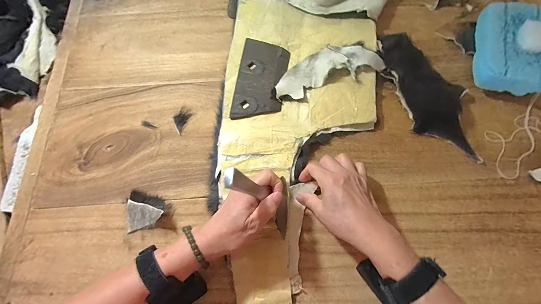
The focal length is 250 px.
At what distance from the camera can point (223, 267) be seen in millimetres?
366

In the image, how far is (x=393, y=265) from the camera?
26.5cm

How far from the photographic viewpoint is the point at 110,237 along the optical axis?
39.2 centimetres

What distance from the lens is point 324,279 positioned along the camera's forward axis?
36.0 cm

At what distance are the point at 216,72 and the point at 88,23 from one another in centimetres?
32.2

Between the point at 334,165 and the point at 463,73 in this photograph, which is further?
the point at 463,73

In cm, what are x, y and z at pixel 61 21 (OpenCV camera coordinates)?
(-46.4, -28.8, 54.9)

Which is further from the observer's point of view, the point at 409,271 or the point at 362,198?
the point at 362,198

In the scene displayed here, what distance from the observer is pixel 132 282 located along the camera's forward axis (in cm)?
27.9

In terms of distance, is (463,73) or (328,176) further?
(463,73)

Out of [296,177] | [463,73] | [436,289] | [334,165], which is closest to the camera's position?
[436,289]

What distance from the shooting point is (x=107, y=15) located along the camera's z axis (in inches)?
21.40

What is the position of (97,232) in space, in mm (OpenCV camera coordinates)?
(-276, 129, 395)

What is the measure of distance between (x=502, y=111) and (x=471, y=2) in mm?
241

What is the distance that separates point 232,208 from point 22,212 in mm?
367

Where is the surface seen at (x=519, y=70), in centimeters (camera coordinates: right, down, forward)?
(39.2, -12.9, 39.0)

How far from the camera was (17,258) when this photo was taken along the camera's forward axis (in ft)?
1.251

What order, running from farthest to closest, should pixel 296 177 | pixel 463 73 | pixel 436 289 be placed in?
pixel 463 73, pixel 296 177, pixel 436 289

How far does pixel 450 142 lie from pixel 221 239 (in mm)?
400

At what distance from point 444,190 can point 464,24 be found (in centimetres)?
34.2

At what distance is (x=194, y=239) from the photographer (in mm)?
313

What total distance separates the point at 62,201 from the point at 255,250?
1.085 feet

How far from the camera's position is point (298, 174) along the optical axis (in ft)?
1.311
